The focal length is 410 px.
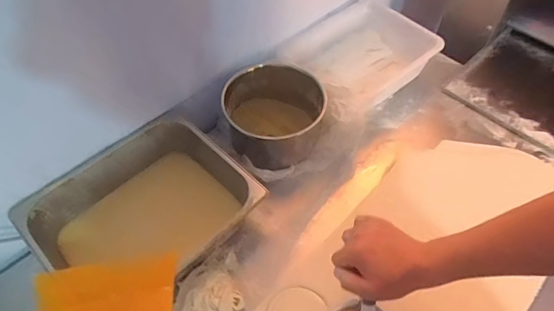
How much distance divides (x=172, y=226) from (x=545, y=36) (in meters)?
0.965

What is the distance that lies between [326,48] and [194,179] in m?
0.467

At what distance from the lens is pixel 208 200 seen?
763mm

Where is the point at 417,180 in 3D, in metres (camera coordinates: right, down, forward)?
(0.282, 0.051, 0.823)

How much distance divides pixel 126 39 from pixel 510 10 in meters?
0.870

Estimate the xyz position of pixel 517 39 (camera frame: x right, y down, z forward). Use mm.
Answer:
(608, -294, 1032)

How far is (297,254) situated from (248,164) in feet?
0.633

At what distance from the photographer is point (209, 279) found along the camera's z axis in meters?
0.653

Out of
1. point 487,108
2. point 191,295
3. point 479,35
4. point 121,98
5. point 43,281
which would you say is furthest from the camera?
point 479,35

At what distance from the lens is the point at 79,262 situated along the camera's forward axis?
0.664 metres

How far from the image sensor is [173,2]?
0.659 m

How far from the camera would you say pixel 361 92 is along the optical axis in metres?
0.931

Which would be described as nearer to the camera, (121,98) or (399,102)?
(121,98)

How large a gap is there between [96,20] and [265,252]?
18.59 inches

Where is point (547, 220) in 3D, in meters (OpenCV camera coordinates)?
(0.276, 0.067, 0.418)

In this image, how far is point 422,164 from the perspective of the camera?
2.702 feet

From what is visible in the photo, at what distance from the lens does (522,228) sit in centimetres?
43.4

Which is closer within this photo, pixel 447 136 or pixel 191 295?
pixel 191 295

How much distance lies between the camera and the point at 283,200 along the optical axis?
0.777 m

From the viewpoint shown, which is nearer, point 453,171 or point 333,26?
point 453,171

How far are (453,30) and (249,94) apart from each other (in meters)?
0.812

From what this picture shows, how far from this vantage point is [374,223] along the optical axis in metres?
0.568

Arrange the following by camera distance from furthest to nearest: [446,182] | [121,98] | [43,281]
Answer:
[446,182] → [121,98] → [43,281]
